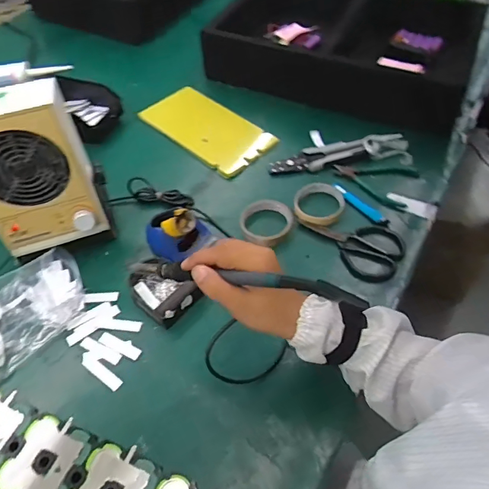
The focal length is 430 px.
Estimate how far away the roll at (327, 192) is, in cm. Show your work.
Opposite edges: (293, 204), (345, 204)
Real size ≈ 9.2 cm
Size in the image = 345 − 293 = 52 px
Distance = focal length × real size ÷ size in the image = 430 × 9.2 ÷ 52 = 76.1 cm
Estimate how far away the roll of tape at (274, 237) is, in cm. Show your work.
Opposite edges: (239, 223), (294, 223)
Real size ≈ 9.3 cm
Size in the image = 294 − 239 = 55 px
Distance = focal length × real size ÷ size in the image = 430 × 9.3 ÷ 55 = 72.7 cm
